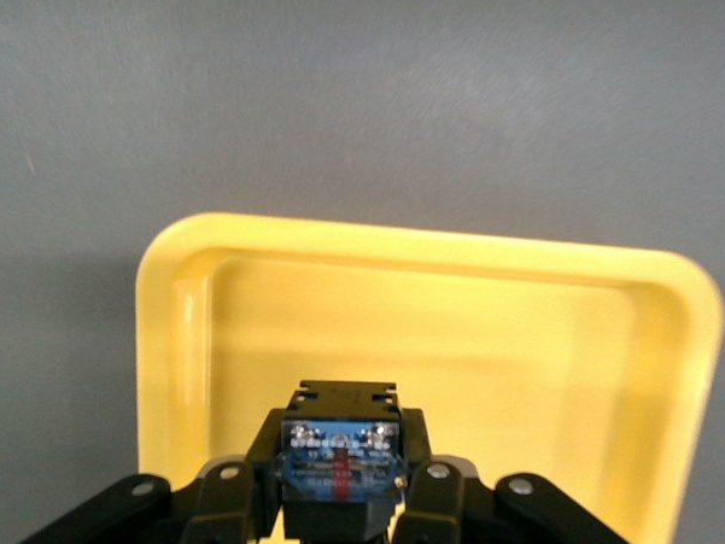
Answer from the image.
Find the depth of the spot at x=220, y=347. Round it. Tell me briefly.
Roughly 9 in from the viewpoint.

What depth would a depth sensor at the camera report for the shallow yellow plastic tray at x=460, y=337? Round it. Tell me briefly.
The depth is 9 in.

